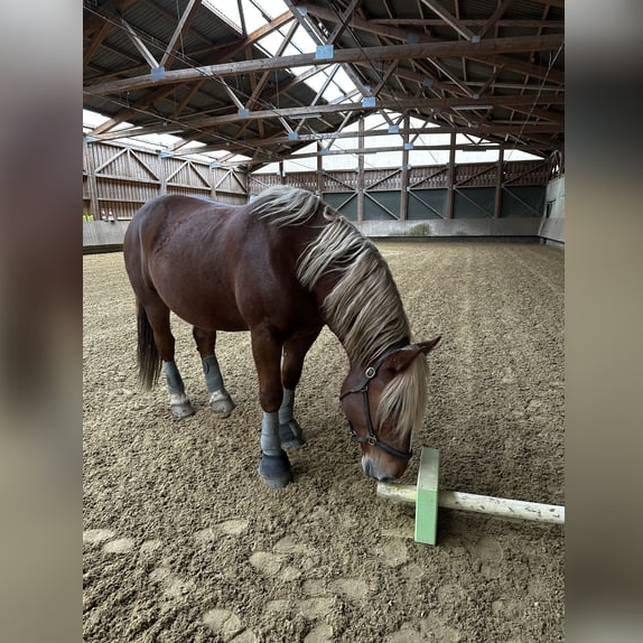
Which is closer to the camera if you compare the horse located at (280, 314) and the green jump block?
the green jump block
